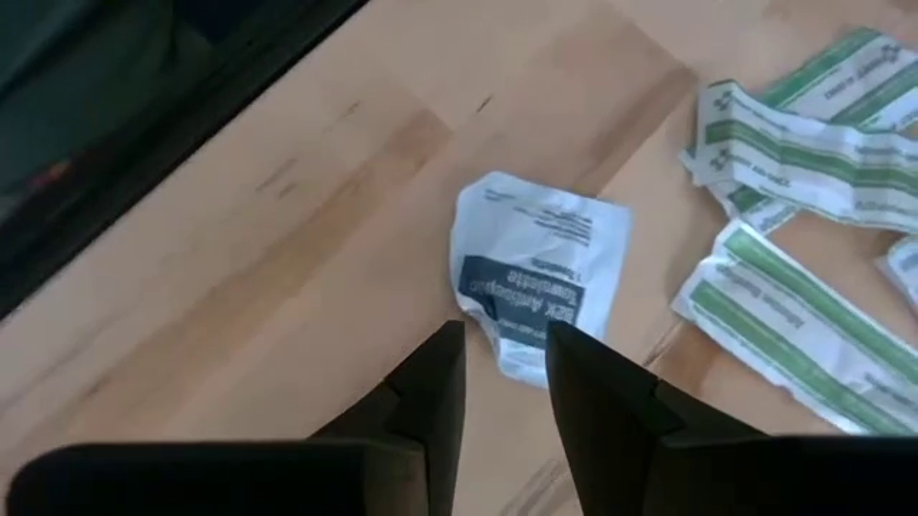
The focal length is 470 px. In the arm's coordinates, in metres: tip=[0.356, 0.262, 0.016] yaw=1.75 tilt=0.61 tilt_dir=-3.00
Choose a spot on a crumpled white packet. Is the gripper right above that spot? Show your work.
Crumpled white packet: at (538, 273)
Going straight down, the gripper lands at: (505, 342)
Offset right in the image ≈ 0.009 m
Offset up in the image ≈ 0.019 m
Image right, in the arm's axes = (cos(yaw), sin(yaw)) = (cos(1.75), sin(1.75)) = (-0.178, 0.984)
Image up, in the arm's axes = (-sin(yaw), cos(yaw)) = (-0.984, -0.178)
Move = offset right × image right + offset up × image up = 0.009 × (-0.178, 0.984) + 0.019 × (-0.984, -0.178) = (-0.020, 0.005) m
New position = tip + move = (0.356, 0.262) + (-0.020, 0.005) = (0.336, 0.267) m
Length of the move = √((-0.020)² + 0.005²) = 0.021 m
Lined up (within 0.02 m)? 0.021 ≥ 0.02, so no
